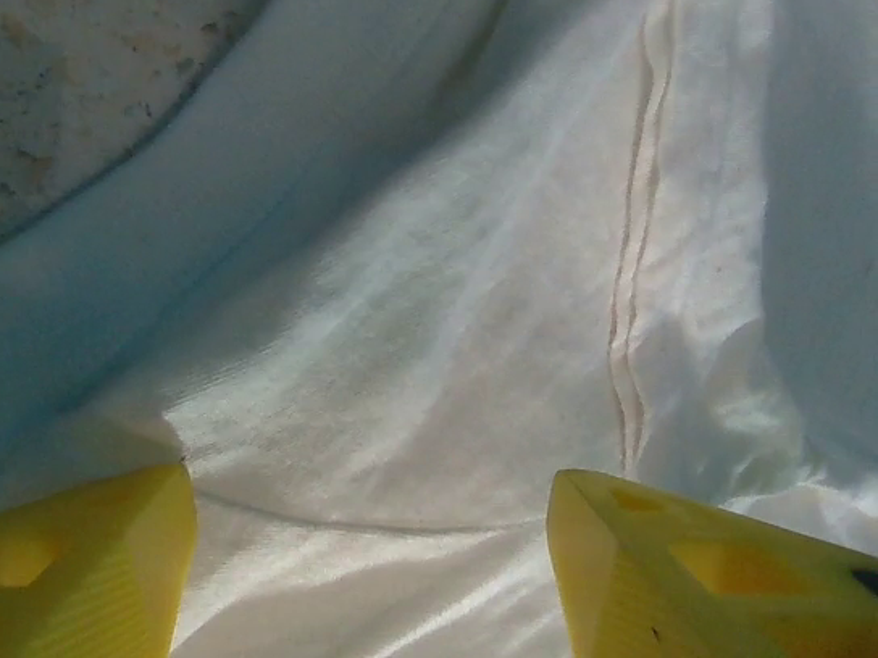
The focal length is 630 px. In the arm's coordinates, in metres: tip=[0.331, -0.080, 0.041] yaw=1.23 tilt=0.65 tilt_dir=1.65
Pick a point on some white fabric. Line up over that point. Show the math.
White fabric: at (514, 210)
Where the gripper would land: (286, 429)
Gap right in the picture ≈ 0.054 m
Gap up in the picture ≈ 0.036 m
Picture right, in the arm's axes = (cos(yaw), sin(yaw)) = (cos(1.23), sin(1.23)) = (0.334, 0.942)
Picture up, in the arm's axes = (-sin(yaw), cos(yaw)) = (-0.942, 0.334)
Move = gap right × picture right + gap up × picture up = 0.054 × (0.334, 0.942) + 0.036 × (-0.942, 0.334) = (-0.016, 0.063) m
New position = tip + move = (0.331, -0.080) + (-0.016, 0.063) = (0.315, -0.017) m
Distance to move = √((-0.016)² + 0.063²) = 0.065 m
Already lined up (within 0.02 m)? 0.065 ≥ 0.02, so no
